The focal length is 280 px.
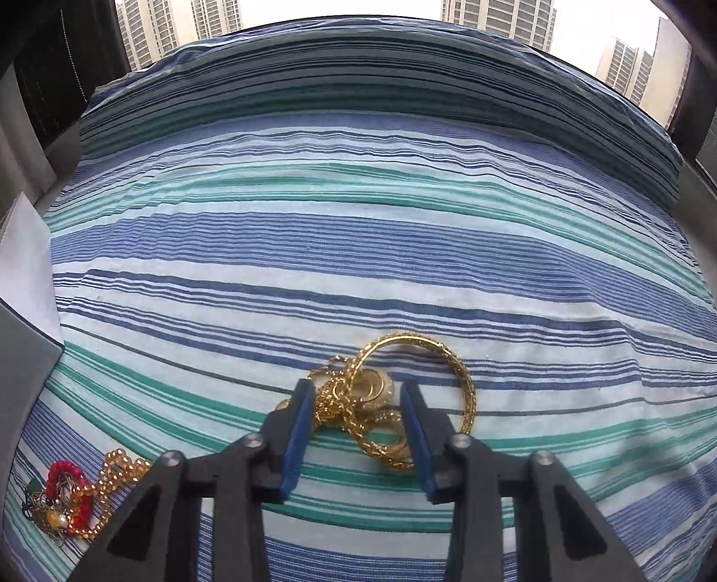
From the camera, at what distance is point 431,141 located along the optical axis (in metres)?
0.264

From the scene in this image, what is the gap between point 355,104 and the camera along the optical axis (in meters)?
0.316

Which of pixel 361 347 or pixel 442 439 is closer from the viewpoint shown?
pixel 442 439

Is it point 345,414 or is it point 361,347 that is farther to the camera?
point 361,347

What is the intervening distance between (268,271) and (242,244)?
0.115 feet

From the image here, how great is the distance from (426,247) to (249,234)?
0.408ft

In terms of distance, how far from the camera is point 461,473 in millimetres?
63

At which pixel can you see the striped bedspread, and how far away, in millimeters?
[360, 250], 181 millimeters

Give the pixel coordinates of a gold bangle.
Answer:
(466, 385)

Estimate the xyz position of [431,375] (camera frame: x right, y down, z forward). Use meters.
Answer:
(0.037, 0.043, 0.137)

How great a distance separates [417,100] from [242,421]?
38.5 cm

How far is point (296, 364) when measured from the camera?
0.464 feet

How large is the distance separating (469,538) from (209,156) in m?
0.364

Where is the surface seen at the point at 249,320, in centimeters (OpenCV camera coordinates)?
(-6.3, 1.6, 15.5)

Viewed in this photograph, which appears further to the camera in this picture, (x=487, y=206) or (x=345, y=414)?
(x=487, y=206)

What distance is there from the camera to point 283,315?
0.157 m

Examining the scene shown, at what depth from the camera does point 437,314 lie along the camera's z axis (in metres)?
0.156

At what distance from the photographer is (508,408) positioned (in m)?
0.125

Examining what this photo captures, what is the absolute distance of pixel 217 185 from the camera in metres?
0.232
